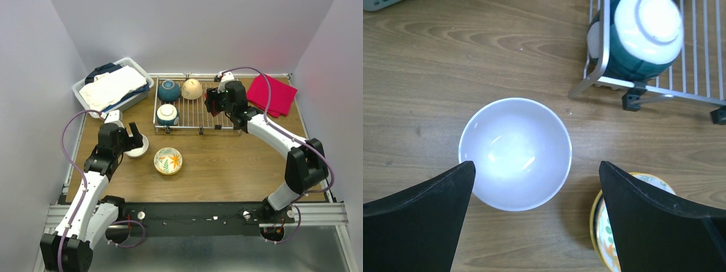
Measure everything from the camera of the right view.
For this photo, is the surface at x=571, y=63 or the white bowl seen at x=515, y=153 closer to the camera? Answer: The white bowl seen at x=515, y=153, by the look of it.
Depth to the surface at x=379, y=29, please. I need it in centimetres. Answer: Approximately 26.6 centimetres.
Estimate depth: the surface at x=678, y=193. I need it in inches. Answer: The surface at x=678, y=193 sits about 13.7 inches away.
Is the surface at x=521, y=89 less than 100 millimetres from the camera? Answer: no
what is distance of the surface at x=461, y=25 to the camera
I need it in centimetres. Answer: 29.1 centimetres or so.
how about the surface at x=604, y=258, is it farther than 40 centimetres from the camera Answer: no
